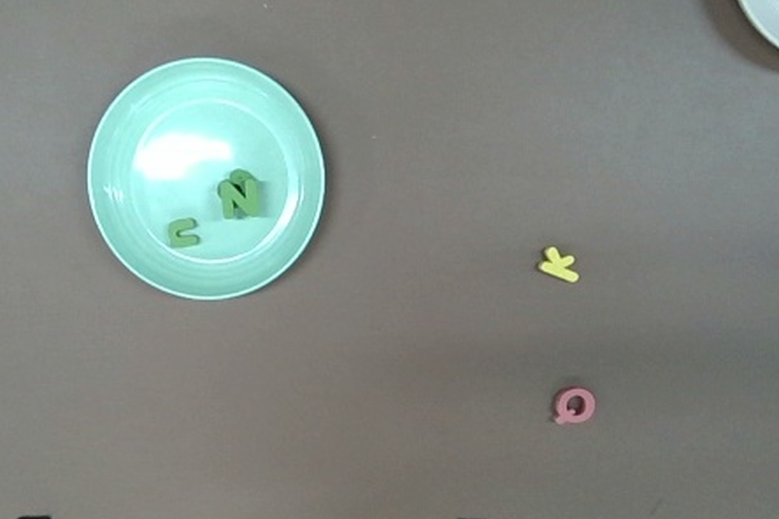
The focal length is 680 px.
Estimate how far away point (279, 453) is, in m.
0.631
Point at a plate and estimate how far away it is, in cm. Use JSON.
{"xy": [207, 177], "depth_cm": 58.6}
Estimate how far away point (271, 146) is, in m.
0.579
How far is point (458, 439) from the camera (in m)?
0.622
